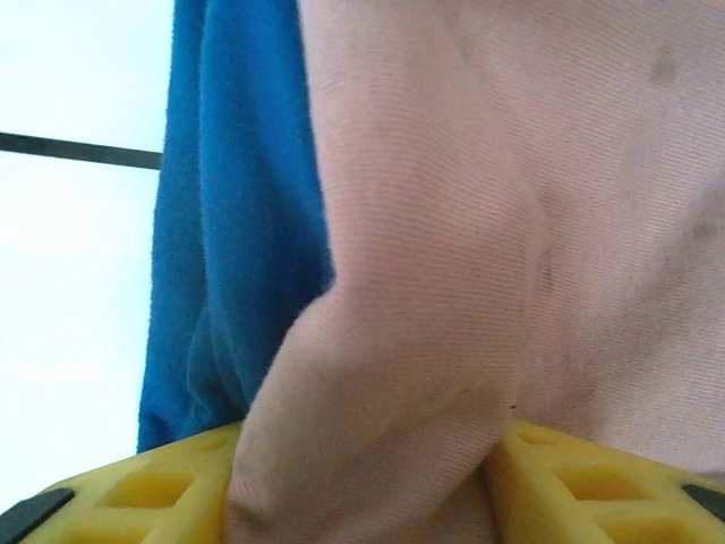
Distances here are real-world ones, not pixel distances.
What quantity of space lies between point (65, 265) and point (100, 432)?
35 mm

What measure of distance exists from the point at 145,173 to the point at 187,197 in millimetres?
20

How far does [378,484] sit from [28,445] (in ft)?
0.239

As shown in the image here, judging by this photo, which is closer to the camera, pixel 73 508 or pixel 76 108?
pixel 73 508

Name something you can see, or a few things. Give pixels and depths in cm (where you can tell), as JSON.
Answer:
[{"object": "pink cloth", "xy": [476, 227]}, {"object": "blue cloth", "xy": [228, 227], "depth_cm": 7.3}]

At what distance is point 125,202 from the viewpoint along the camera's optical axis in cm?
9.5

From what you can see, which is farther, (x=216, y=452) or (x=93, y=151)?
(x=93, y=151)

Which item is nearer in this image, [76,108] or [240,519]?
[240,519]

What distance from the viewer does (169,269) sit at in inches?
3.43

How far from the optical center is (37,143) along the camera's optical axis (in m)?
0.092

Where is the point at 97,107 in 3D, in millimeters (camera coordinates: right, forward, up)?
(-57, 95, 36)

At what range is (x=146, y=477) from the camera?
0.070 m

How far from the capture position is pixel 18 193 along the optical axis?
0.298 ft

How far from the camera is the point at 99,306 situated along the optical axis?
9.3 centimetres

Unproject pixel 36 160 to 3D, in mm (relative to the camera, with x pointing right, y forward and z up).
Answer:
(-68, 92, 24)

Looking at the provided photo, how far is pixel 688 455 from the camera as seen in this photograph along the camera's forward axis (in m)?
0.088

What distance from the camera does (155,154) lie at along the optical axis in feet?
0.320

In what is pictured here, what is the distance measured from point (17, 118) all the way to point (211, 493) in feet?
0.281
